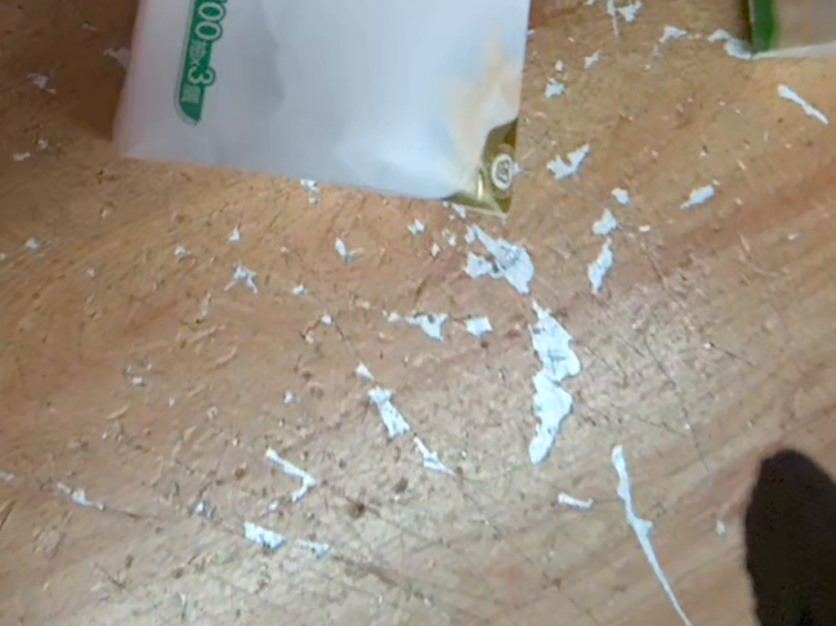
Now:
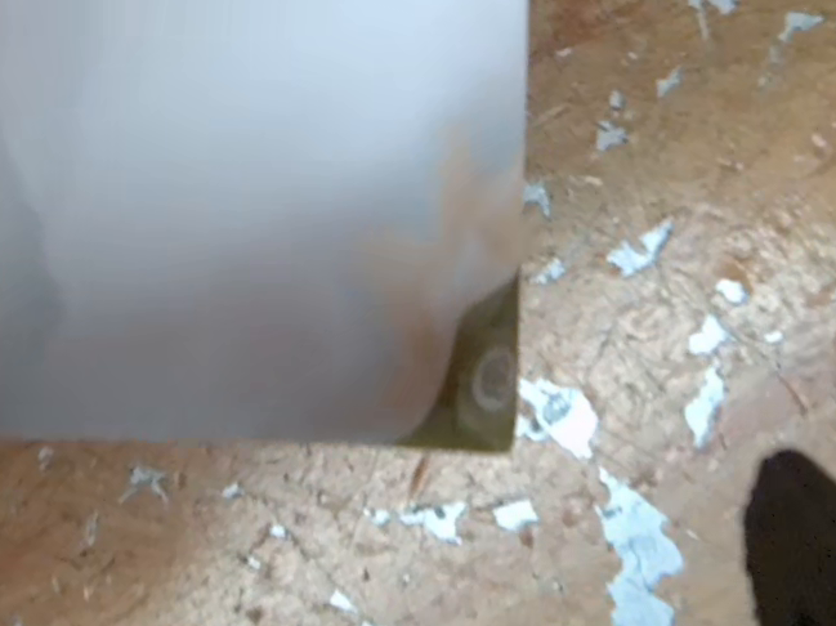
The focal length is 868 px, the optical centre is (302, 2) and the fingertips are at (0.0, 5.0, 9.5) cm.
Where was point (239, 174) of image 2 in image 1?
[381, 36]
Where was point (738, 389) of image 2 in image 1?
[621, 260]
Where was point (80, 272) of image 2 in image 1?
[295, 76]
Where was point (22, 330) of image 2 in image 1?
[260, 104]
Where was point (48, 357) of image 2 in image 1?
[272, 121]
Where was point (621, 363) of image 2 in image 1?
[550, 235]
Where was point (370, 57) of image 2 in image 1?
out of view
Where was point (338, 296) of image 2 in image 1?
[427, 109]
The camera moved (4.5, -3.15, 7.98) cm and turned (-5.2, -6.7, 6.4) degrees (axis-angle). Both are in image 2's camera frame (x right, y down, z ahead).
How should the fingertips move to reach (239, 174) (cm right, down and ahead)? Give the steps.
Match in image 1: (381, 36)
Lens distortion: small
Without the rotation = (381, 36) rotated by (5.2, 6.7, -6.4) degrees = (484, -58)
Disparity in x = 484 − 239 = 245 px
Pixels from centre = 484 − 302 = 182 px
Depth = (focal length × move right − pixels from centre × move ahead) ÷ disparity = (868 × 4.5 − 182 × 7.98) ÷ 245 = (3906 − 1452.36) ÷ 245 = 2453.64 ÷ 245 = 10.0 cm
Right of the camera = (x − centre x) × depth ÷ focal length = (239 − 302) × 10.0 ÷ 868 = -0.7 cm
Down from the camera = (y − centre y) × depth ÷ focal length = (174 − 2) × 10.0 ÷ 868 = 2.0 cm
From the fingertips = (right, down, depth) − fingertips = (-0.7, 2.0, 10.0) − (0.0, 5.0, 9.5) = (-0.7, -3.0, 0.5) cm
Would the fingertips close on that exact spot? no
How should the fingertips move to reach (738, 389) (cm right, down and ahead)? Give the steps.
Match in image 1: (621, 260)
Lens distortion: small
Without the rotation = (621, 260) rotated by (5.2, 6.7, -6.4) degrees = (757, 144)
Disparity in y = 144 − 389 = -245 px
Pixels from centre = 144 − 2 = 142 px
Depth = (focal length × move down − pixels from centre × move ahead) ÷ disparity = (868 × (-3.15) − 142 × 7.98) ÷ (-245) = (-2734.2 − 1133.16) ÷ (-245) = -3867.36 ÷ (-245) = 15.8 cm
Right of the camera ≈ 8.0 cm
Down from the camera ≈ 6.6 cm
From the fingertips = (right, down, depth) − fingertips = (8.0, 6.6, 15.8) − (0.0, 5.0, 9.5) = (8.0, 1.6, 6.3) cm
Would the fingertips close on that exact spot? no
